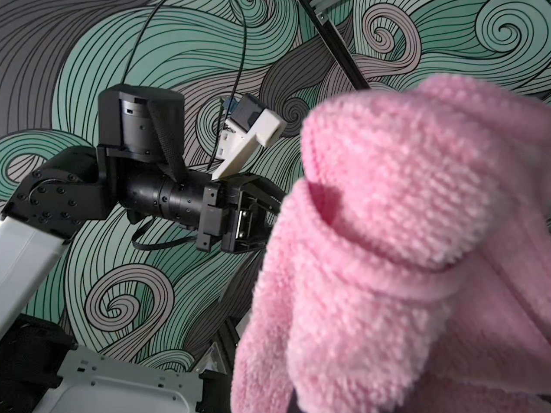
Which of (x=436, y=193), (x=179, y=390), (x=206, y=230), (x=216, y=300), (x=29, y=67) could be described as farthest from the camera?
(x=216, y=300)

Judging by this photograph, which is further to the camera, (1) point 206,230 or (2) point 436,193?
(1) point 206,230

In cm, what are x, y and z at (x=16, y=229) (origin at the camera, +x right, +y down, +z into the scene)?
(-24.1, 1.8, 33.1)

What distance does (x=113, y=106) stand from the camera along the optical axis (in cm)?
30.3

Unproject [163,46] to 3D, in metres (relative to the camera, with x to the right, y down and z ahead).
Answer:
(-0.241, -0.334, 0.685)

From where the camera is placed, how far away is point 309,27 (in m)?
0.782

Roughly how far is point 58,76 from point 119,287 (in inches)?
17.14

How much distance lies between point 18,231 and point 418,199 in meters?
0.388

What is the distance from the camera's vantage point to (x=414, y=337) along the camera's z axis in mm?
58

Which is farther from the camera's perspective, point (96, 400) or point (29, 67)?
point (29, 67)

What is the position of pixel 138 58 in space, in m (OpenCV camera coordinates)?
(-0.287, -0.300, 0.676)

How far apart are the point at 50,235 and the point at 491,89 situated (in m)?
0.390

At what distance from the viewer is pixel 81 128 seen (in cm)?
67.6

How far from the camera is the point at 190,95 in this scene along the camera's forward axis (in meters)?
0.729

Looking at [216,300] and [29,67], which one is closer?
[29,67]

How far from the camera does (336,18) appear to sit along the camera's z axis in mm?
740

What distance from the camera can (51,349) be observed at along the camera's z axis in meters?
0.438

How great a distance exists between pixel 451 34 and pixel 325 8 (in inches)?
13.59

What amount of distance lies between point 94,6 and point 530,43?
0.828 meters

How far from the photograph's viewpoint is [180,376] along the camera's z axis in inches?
20.64

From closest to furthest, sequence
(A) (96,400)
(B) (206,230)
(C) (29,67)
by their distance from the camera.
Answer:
(B) (206,230) → (A) (96,400) → (C) (29,67)

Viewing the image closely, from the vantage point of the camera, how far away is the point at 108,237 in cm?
73.7

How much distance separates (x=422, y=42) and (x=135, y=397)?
798mm
